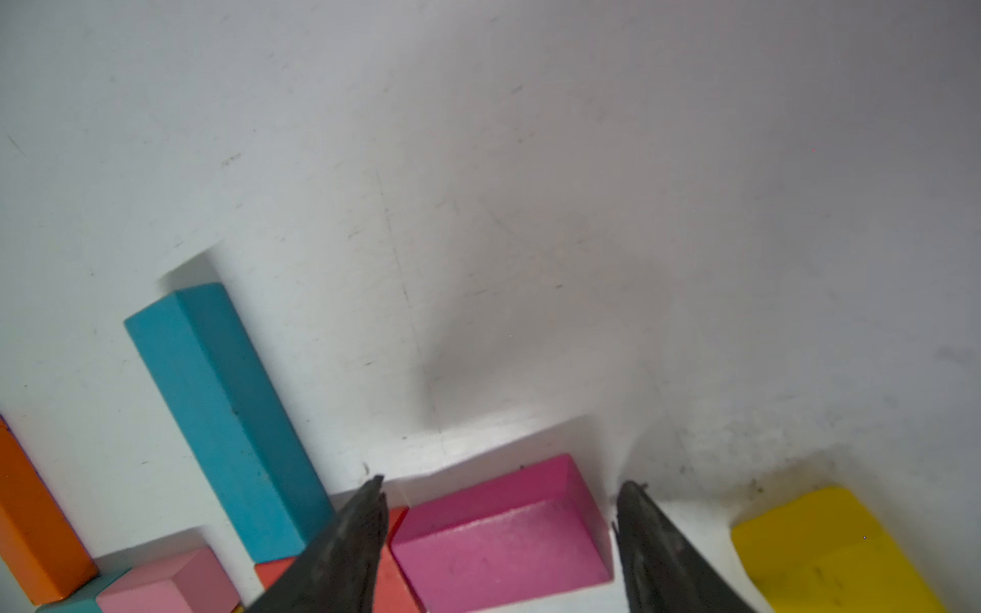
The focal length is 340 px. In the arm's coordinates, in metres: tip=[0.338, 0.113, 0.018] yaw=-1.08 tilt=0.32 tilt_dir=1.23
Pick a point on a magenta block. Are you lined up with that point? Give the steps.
Magenta block: pixel (498, 542)
Where the gripper would land: (490, 500)
Offset right in the picture ≈ 0.004 m
Offset up in the picture ≈ -0.010 m
Picture right, in the arm's axes = (cos(yaw), sin(yaw)) = (cos(-1.08), sin(-1.08)) = (0.471, -0.882)
Picture up, in the arm's axes = (-sin(yaw), cos(yaw)) = (0.882, 0.471)
Move = offset right × picture right + offset up × picture up = 0.004 × (0.471, -0.882) + (-0.010) × (0.882, 0.471) = (-0.007, -0.008) m
Target = tip + move = (0.338, 0.113) + (-0.007, -0.008) = (0.331, 0.105) m
Length of the move = √((-0.007)² + (-0.008)²) = 0.011 m
Lined up (within 0.02 m)? 0.011 < 0.02, so yes
